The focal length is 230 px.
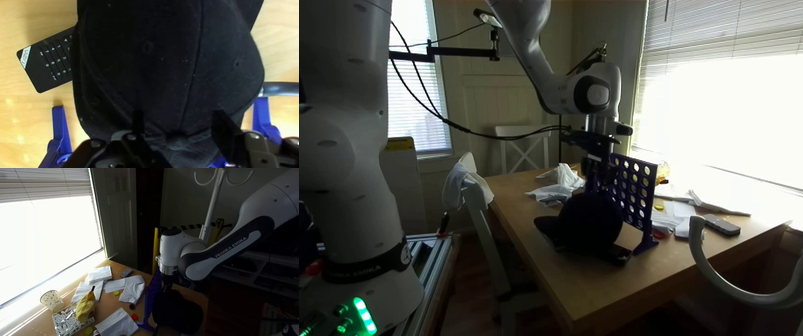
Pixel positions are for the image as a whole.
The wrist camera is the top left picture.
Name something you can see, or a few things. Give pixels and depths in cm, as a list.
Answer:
- black remote [48,59]: 26.5 cm
- dark handle [297,89]: 27.5 cm
- snapback [174,59]: 15.9 cm

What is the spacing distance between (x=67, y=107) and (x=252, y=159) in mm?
261

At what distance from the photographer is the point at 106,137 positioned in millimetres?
181

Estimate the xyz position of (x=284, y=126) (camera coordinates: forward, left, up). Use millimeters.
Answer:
(320, -182, -58)

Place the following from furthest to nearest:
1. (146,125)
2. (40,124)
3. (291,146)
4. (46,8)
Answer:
(40,124) → (46,8) → (146,125) → (291,146)

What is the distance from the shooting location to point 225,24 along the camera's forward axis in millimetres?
168

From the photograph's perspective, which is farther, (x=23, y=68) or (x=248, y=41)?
(x=23, y=68)

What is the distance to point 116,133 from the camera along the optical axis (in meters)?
0.174

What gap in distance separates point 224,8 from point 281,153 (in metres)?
0.102

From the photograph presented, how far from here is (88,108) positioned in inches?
7.12

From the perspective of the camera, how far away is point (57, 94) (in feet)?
0.993

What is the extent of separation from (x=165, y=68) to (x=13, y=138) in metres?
0.273

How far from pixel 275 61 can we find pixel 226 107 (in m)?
0.167

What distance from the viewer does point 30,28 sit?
0.281 m

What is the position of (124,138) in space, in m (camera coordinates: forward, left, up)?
(0.121, 0.013, -0.029)

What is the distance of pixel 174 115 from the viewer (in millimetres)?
162

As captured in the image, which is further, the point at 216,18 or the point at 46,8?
the point at 46,8

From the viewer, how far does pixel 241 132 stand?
0.132m
